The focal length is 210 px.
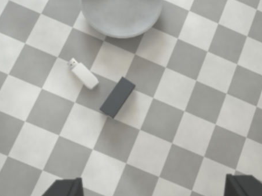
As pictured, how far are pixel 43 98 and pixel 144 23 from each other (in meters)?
0.17

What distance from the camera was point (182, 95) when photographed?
299 mm

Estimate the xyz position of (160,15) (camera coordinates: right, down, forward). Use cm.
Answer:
(4.5, -12.3, 31.3)

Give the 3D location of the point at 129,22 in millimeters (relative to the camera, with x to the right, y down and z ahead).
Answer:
(-2, -109, 306)

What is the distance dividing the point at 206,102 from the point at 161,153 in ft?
0.32

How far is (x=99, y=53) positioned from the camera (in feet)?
0.99

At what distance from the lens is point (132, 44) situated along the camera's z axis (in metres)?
0.31

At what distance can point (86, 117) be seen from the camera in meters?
0.29

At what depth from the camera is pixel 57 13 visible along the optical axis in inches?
12.16

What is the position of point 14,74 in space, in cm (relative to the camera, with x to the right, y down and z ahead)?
(-15.8, -3.2, 29.6)

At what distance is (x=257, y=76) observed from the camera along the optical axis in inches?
12.03

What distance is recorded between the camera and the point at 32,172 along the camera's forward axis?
0.917 feet

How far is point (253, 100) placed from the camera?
0.30 m

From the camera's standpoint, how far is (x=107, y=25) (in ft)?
0.99
